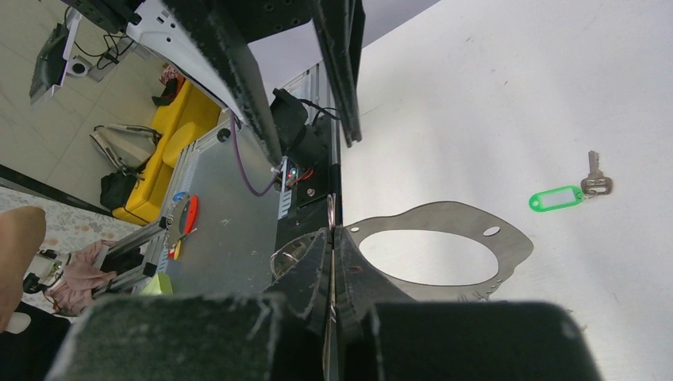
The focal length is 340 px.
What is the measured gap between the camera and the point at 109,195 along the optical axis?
236.6cm

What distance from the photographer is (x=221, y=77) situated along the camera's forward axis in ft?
0.473

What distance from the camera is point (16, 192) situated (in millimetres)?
2036

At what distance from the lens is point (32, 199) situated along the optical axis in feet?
6.827

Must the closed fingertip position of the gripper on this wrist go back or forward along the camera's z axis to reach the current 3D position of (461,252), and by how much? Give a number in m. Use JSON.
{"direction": "forward", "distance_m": 0.231}

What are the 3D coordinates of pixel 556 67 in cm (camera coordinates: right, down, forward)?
(27.8, -16.0, 42.9)

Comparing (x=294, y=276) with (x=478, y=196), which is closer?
(x=294, y=276)

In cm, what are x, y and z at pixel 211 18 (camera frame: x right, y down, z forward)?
(-4.9, -6.8, 13.1)

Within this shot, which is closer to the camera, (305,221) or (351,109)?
(351,109)

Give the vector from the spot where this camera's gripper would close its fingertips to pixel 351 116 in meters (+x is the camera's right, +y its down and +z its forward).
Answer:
(0.008, -0.054, 0.011)

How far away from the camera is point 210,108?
9.523 ft

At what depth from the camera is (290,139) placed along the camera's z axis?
571 mm

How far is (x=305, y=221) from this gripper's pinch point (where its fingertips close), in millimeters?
410

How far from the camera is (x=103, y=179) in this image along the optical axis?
2.439 metres

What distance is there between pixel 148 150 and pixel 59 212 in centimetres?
68.2

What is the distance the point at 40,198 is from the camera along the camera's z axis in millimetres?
2118

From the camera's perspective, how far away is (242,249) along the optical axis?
620 mm

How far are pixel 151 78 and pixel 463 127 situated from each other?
331.2 cm

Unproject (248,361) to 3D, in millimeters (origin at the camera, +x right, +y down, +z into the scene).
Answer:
(-8, 15, 30)

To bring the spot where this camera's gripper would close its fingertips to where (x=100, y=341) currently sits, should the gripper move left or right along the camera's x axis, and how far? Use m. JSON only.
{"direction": "left", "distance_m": 0.020}

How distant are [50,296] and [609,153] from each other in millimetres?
1179

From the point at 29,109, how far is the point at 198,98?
1.083 m

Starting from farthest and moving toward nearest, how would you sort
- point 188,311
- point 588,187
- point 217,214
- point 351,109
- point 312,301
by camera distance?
point 217,214 > point 588,187 > point 351,109 > point 312,301 > point 188,311

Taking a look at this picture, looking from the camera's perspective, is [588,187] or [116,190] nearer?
[588,187]

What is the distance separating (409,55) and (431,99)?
5.57 inches

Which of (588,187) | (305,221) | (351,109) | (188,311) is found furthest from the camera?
(305,221)

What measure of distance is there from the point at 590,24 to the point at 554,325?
1.810ft
